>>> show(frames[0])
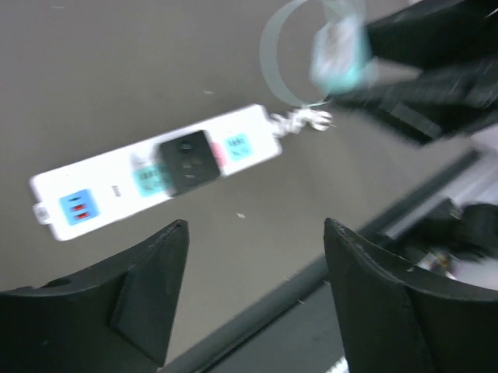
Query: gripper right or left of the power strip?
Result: Right.
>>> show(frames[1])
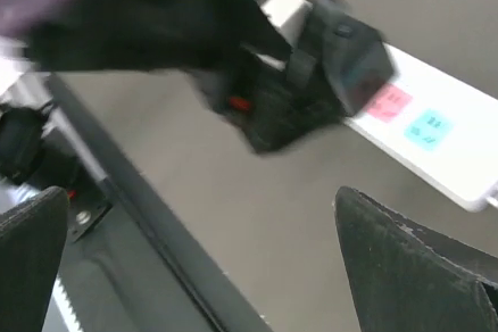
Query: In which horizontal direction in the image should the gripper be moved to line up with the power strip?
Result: Right.
